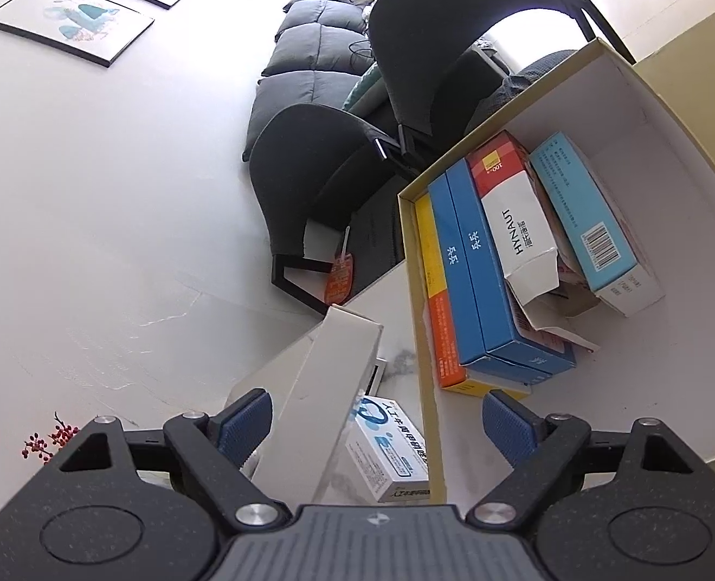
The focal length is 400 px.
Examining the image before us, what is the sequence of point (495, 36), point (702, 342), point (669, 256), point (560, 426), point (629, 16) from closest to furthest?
point (560, 426), point (702, 342), point (669, 256), point (629, 16), point (495, 36)

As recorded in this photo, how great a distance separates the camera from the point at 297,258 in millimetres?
1222

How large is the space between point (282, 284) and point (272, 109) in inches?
27.67

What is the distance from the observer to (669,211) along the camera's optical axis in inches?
10.05

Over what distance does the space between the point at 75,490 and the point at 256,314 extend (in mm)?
1064

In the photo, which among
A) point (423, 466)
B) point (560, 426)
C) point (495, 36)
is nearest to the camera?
point (560, 426)

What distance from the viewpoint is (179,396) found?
2.749 ft

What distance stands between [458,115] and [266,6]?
205.3 centimetres

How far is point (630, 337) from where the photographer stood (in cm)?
26.2

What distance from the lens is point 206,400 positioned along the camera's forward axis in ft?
2.882

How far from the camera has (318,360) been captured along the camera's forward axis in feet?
0.648

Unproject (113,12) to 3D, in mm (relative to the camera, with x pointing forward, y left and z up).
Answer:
(1203, 1066, 1199)

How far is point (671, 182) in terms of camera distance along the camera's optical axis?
0.257 meters

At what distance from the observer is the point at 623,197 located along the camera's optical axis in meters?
0.294

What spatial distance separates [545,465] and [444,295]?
0.825ft

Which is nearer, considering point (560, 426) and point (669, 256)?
point (560, 426)

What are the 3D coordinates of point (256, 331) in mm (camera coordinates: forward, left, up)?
(1061, 271, -109)

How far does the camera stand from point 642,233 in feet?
0.896

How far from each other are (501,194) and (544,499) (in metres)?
0.262

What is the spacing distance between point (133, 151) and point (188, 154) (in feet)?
0.629

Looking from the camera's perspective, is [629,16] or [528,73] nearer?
[528,73]

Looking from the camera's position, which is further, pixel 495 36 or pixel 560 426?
pixel 495 36

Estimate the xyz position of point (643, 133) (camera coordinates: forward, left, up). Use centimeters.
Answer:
(28.5, -26.0, 14.7)
